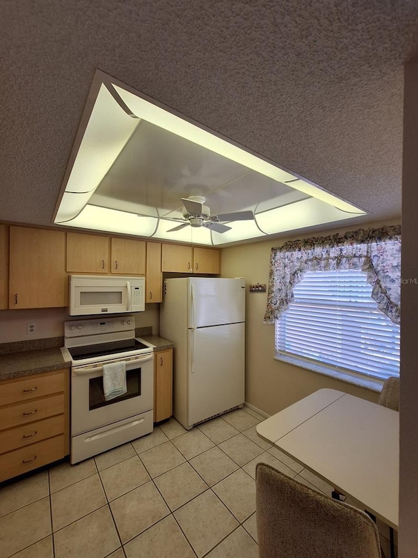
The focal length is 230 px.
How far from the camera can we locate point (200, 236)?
10.5 feet

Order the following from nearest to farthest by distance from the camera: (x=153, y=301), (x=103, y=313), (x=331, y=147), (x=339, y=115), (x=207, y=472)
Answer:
1. (x=339, y=115)
2. (x=331, y=147)
3. (x=207, y=472)
4. (x=103, y=313)
5. (x=153, y=301)

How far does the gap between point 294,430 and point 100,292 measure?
2.19 metres

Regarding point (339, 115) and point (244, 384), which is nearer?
point (339, 115)

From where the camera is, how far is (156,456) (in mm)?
2245

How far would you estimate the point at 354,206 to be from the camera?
5.70ft

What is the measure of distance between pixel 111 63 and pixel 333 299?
2.45 m

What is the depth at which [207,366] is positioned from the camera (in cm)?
278

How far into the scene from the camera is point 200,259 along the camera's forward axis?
346 cm

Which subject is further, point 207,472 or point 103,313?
point 103,313

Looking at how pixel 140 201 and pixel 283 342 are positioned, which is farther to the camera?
pixel 283 342

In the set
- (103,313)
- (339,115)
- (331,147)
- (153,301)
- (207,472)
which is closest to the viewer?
(339,115)

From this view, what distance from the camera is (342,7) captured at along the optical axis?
47 cm

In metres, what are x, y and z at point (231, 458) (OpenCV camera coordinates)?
(0.22, 1.73, 2.24)

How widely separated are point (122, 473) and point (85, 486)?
29 centimetres

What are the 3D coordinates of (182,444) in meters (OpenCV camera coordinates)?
(-0.28, 1.73, 2.42)

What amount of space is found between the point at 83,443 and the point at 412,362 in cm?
267

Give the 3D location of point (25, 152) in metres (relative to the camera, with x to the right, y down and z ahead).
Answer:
(-0.80, -0.55, 1.02)

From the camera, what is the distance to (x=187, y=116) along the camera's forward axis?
0.82m

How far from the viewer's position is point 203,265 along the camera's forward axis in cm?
350

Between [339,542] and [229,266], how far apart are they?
9.82ft

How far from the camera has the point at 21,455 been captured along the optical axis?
1.93 meters

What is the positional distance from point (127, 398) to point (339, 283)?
97.5 inches
